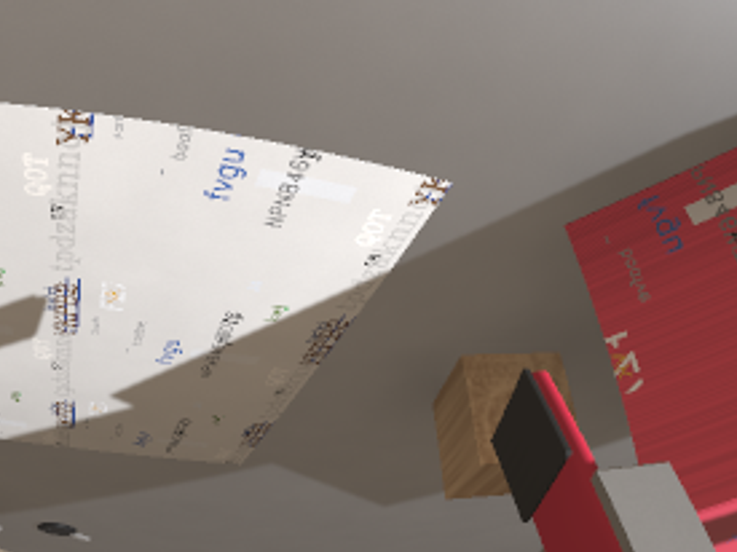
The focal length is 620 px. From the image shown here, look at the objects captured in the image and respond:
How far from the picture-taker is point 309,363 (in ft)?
0.725

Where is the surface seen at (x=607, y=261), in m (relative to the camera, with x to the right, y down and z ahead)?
(0.065, -0.005, 0.161)

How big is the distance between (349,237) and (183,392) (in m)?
0.108

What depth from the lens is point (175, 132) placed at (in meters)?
0.129

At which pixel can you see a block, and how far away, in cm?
[478,414], 21.6 cm

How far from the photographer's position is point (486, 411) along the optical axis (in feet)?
0.712

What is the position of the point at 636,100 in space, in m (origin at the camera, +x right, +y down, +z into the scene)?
(0.067, -0.042, 0.138)

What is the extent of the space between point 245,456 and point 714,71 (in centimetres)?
26.1

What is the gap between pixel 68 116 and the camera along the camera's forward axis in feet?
0.390

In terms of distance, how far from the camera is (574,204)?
0.167 m

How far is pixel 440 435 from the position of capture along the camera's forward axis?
0.249 m

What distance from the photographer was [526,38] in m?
0.122

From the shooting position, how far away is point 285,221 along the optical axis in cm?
15.8
